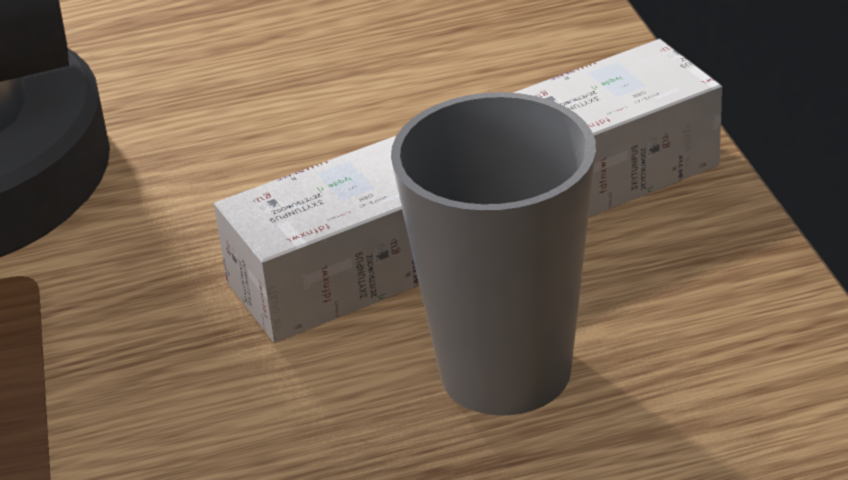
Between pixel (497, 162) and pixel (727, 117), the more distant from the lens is pixel (727, 117).
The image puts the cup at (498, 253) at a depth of 60 cm.
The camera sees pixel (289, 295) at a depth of 68 cm.
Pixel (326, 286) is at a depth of 68 cm.
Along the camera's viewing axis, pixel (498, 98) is 63 cm out.
